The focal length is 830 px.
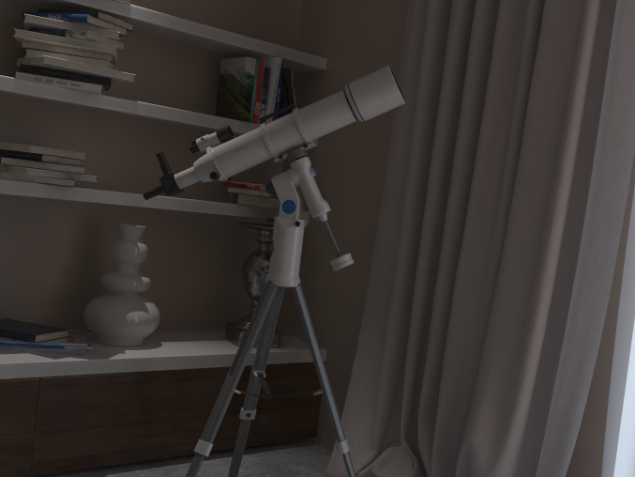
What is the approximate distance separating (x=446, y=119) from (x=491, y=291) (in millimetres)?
617

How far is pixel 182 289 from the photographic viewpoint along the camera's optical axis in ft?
11.5

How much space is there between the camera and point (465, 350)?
2.54 m

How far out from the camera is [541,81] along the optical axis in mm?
2410

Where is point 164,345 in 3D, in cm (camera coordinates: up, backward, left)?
(-40, -317, 56)

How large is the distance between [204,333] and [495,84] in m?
1.64

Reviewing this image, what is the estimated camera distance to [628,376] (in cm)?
226

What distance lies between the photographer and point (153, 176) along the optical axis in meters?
3.37

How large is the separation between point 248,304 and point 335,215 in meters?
0.61

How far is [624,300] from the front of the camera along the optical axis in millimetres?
2279

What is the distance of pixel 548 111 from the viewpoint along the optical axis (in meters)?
2.40

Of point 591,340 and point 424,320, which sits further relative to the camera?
point 424,320

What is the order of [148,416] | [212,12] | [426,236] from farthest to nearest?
[212,12] → [148,416] → [426,236]

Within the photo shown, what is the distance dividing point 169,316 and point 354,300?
2.53 feet

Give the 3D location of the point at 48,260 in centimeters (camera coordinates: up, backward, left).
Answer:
(-8, -316, 97)

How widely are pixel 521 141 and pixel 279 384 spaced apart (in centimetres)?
141

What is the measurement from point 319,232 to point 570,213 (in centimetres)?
134

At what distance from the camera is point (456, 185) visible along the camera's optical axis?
265 cm

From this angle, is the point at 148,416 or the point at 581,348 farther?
the point at 148,416

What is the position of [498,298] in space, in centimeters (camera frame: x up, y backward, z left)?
(-18, -241, -54)

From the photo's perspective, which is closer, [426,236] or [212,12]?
[426,236]

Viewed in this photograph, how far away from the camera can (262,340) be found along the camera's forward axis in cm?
258

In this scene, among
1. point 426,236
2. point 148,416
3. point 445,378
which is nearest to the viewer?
point 445,378
